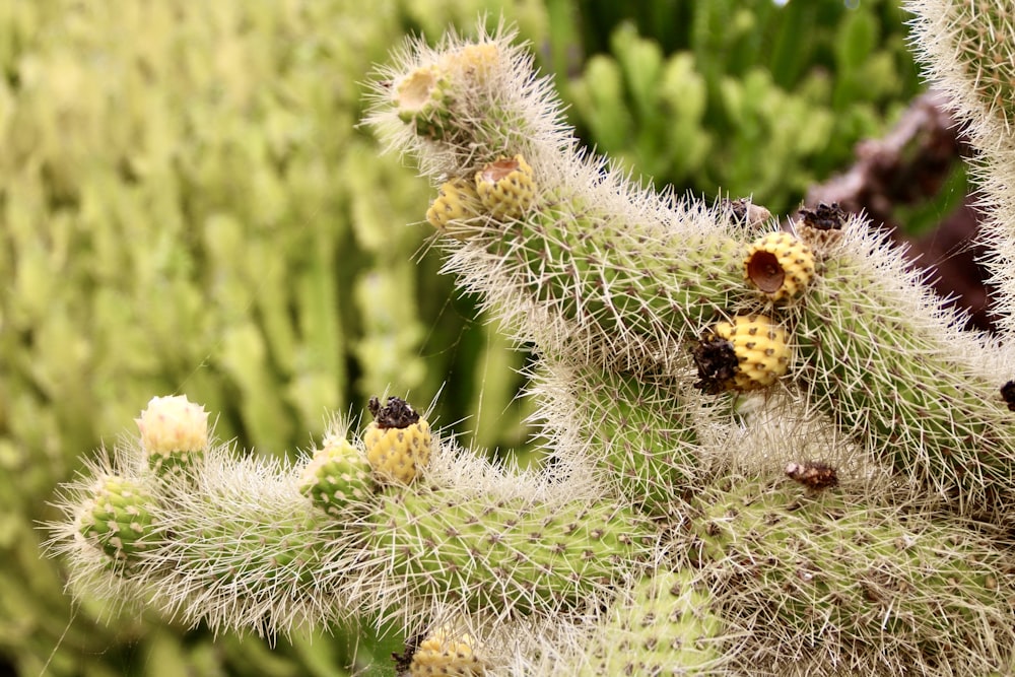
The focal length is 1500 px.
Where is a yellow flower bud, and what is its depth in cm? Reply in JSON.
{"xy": [173, 430], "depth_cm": 54.6}
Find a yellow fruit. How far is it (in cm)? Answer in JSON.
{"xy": [742, 354], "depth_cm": 50.6}
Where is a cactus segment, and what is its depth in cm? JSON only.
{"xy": [506, 549], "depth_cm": 52.2}
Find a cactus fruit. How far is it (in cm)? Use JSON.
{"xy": [119, 521], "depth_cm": 53.4}
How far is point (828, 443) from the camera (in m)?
0.542
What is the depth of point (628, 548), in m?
0.527
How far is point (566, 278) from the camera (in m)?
0.517
